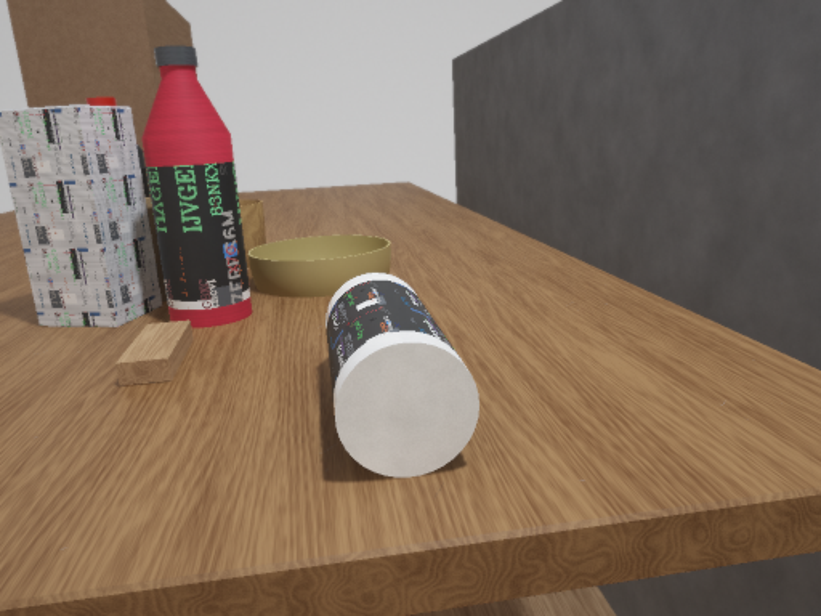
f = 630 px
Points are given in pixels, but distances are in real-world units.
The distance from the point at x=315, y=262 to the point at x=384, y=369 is 327 millimeters.
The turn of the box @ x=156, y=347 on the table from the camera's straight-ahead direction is 9 degrees.
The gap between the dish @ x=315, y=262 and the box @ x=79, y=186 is 84 millimeters.
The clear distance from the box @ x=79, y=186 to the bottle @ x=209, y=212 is 32 millimeters.
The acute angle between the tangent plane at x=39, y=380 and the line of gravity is 90 degrees.
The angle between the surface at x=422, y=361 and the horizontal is 90 degrees.
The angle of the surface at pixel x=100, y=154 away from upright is 0 degrees.
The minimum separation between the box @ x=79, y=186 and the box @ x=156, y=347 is 68 millimeters.
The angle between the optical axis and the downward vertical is 74 degrees.
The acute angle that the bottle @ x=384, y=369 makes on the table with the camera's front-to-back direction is 8 degrees.
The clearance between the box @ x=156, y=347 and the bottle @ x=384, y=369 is 98 millimeters.
